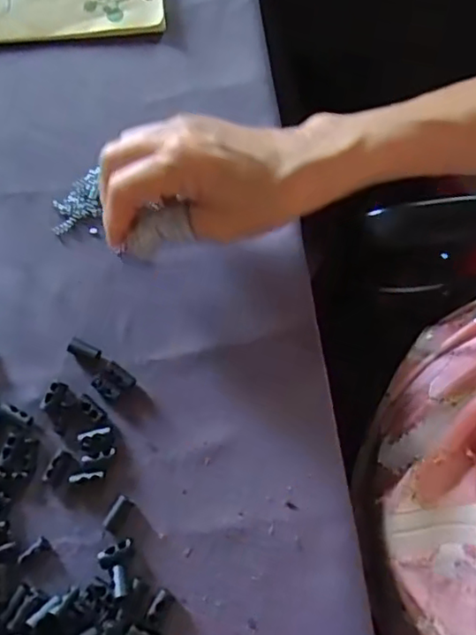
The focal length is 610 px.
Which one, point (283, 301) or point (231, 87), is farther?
point (231, 87)

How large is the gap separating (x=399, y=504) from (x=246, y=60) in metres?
0.304

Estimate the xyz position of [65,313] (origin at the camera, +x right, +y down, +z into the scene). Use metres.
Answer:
(-0.102, -0.003, 0.367)

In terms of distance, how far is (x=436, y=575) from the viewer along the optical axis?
33.5 cm

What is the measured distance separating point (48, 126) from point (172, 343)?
0.579 feet

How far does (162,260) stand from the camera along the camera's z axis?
37.1cm

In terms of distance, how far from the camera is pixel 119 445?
344 mm

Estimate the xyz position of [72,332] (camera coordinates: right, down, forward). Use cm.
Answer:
(-9.7, 0.8, 36.3)

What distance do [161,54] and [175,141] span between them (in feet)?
0.526

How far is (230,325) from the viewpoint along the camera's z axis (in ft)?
1.194

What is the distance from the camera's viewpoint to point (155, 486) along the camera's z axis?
340 millimetres

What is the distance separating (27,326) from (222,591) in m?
0.182

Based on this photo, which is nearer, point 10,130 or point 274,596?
point 274,596

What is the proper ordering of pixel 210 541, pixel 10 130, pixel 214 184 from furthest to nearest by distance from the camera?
pixel 10 130, pixel 210 541, pixel 214 184

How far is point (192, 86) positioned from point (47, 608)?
1.072 ft

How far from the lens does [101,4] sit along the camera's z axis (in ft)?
1.401

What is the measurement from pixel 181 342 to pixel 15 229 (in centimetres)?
12.8

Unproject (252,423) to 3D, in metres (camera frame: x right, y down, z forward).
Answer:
(0.008, 0.059, 0.351)

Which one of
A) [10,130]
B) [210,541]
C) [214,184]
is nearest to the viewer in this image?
[214,184]

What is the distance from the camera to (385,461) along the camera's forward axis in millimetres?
386

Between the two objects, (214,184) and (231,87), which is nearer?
(214,184)

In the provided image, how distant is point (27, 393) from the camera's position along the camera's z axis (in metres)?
0.352

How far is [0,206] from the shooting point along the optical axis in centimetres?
38.9
